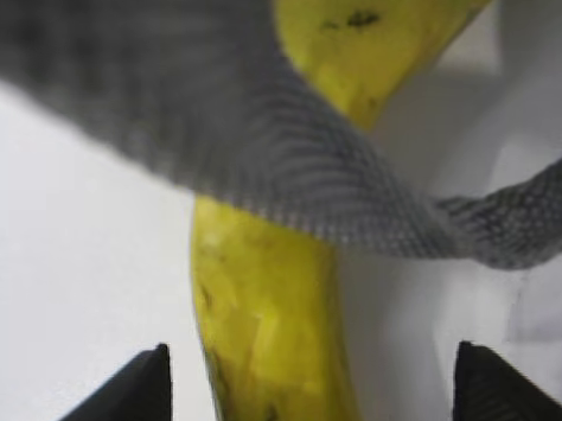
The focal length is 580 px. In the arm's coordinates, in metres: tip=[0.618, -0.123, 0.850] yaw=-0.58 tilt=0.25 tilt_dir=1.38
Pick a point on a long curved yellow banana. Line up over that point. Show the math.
Long curved yellow banana: pixel (278, 404)
Going straight down, the gripper lands at: (308, 385)
Gap right in the image ≈ -0.006 m
Gap up in the image ≈ -0.004 m
Image right, in the arm's axes = (cos(yaw), sin(yaw)) = (cos(-0.58), sin(-0.58)) = (0.836, -0.548)
Image up, in the arm's axes = (-sin(yaw), cos(yaw)) = (0.548, 0.836)
Move = gap right · image right + gap up · image up = -0.006 · (0.836, -0.548) + (-0.004) · (0.548, 0.836) = (-0.007, 0.000) m
New position = tip + move = (0.618, -0.123) + (-0.007, 0.000) = (0.611, -0.123) m
Length of the move = √((-0.007)² + 0.000²) = 0.007 m
Lined up already (within 0.02 m)? 0.007 < 0.02, so yes
